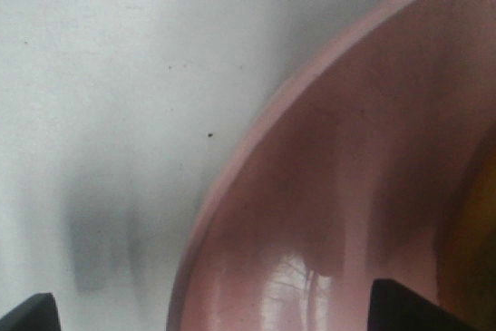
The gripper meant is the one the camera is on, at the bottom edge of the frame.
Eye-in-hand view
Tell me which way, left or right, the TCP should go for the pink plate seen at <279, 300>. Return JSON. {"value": "right"}
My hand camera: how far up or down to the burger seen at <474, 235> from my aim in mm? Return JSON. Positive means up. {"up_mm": 18}
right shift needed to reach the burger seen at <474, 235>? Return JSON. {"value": true}
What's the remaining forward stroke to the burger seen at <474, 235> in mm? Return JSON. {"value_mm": 11}
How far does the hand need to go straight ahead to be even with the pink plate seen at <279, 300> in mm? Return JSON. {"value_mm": 16}
